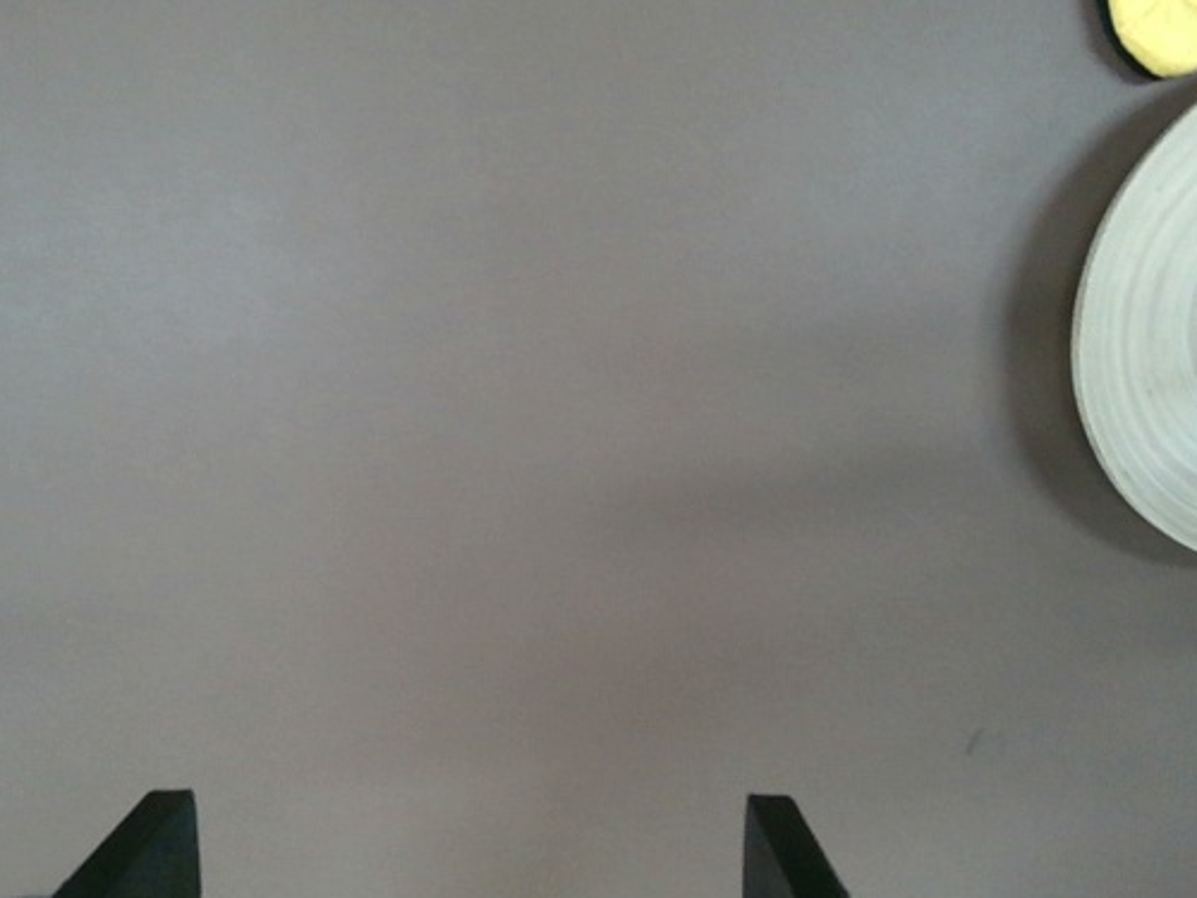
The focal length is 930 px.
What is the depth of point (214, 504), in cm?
56.3
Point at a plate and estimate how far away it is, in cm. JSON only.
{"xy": [1174, 338], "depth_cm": 54.1}
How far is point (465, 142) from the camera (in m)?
0.523
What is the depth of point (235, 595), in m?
0.576
